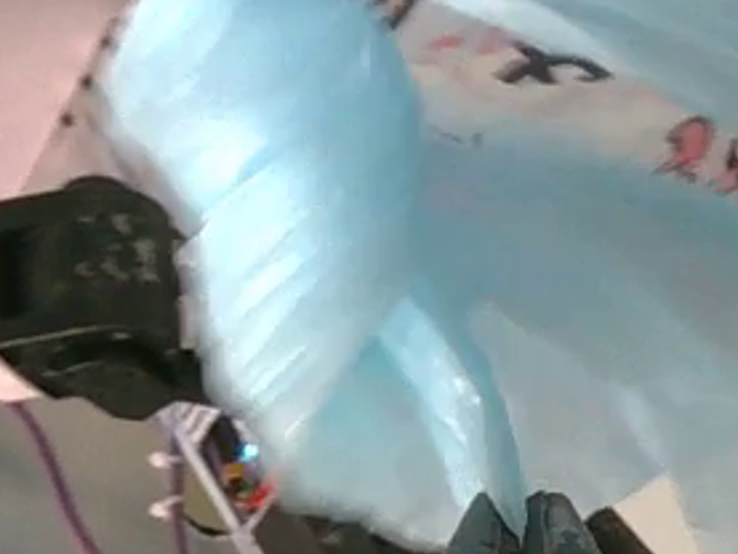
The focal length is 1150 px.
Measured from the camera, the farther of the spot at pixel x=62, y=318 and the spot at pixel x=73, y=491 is the spot at pixel x=73, y=491.
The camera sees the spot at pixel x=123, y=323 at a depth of 467 mm.
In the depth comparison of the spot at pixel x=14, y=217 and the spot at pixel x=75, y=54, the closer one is the spot at pixel x=14, y=217.
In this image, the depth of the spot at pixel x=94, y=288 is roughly 473 mm.
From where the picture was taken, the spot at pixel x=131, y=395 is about 495 mm away.
